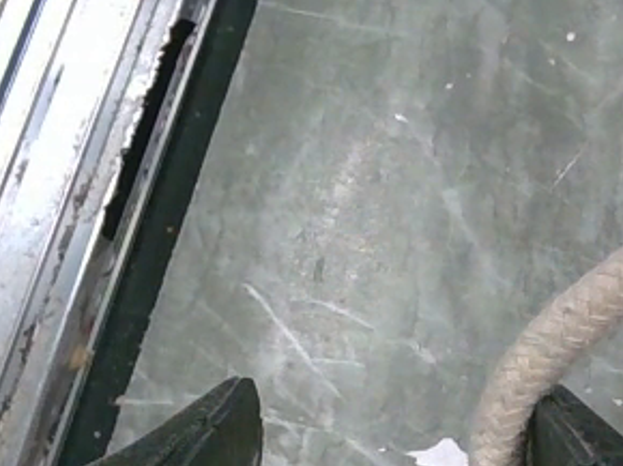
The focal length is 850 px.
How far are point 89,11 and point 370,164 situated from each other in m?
0.136

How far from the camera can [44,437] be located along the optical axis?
12.19 inches

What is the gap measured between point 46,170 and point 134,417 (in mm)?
103

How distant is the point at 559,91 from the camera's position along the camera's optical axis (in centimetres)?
28.0

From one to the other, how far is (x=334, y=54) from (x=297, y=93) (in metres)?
0.019

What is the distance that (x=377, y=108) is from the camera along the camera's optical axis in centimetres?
30.0

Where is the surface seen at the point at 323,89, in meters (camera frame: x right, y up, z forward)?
(0.005, 0.051, 0.309)

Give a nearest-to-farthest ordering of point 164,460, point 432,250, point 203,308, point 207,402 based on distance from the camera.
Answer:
point 164,460
point 207,402
point 432,250
point 203,308

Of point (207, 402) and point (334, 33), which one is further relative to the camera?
point (334, 33)

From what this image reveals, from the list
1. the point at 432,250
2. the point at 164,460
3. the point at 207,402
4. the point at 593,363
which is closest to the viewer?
the point at 164,460

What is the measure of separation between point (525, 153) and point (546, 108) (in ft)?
0.057

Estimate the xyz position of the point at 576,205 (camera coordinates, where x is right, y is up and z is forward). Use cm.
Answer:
(8.6, 0.9, 26.7)

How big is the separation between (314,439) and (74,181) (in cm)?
13.6

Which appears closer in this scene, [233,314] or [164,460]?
[164,460]

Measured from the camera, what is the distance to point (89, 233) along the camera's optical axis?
0.323 metres

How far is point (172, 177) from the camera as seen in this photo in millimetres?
324

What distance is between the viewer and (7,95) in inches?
13.79

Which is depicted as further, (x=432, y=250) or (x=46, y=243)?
(x=46, y=243)

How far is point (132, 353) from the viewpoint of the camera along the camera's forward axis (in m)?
0.305

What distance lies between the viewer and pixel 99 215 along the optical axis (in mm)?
323

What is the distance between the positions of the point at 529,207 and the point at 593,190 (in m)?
0.021

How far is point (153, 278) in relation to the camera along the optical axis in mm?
313

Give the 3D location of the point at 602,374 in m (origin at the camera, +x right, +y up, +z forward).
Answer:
(0.089, -0.043, 0.248)
